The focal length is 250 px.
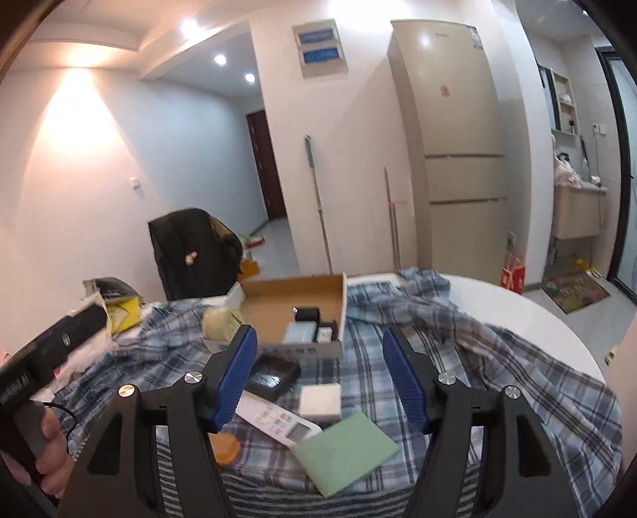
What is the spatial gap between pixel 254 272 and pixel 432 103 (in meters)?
2.163

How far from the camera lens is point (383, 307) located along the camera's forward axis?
39.6 centimetres

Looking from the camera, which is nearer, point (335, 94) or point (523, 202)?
point (523, 202)

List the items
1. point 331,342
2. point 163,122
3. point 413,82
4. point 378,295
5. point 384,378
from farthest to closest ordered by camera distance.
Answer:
point 163,122 → point 413,82 → point 378,295 → point 331,342 → point 384,378

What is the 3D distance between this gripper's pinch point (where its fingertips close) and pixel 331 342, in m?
0.209

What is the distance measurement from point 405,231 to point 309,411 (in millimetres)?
1644

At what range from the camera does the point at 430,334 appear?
1.113 feet

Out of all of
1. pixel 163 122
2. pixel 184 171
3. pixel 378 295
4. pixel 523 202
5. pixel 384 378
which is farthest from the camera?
pixel 184 171

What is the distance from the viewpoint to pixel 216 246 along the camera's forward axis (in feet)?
4.951

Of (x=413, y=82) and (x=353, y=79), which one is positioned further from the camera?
(x=353, y=79)

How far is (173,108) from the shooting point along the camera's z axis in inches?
78.83

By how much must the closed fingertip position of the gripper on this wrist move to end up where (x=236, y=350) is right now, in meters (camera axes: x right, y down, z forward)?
(-0.035, -0.001, -0.035)

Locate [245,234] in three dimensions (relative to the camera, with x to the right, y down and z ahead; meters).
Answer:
(-1.120, -0.500, 3.690)

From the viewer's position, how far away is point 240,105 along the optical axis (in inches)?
143.05

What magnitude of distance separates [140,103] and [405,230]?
2703mm

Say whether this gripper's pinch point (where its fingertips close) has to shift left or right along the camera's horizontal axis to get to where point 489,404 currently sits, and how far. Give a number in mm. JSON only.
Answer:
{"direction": "right", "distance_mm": 59}

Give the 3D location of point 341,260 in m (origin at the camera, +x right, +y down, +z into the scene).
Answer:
(0.186, -0.045, 1.893)

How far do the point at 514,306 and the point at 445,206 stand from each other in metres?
0.950

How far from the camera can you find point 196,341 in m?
0.413

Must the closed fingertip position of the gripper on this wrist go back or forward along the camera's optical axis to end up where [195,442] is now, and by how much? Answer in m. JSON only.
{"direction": "back", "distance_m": 0.082}

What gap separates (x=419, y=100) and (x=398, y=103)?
0.493m

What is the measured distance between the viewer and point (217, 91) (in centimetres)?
277.3

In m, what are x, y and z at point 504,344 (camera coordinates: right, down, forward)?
(0.229, 0.097, 0.225)

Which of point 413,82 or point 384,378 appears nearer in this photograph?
point 384,378

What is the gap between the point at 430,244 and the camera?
1299mm

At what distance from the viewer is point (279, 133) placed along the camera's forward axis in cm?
156.1

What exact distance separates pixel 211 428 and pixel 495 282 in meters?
1.697
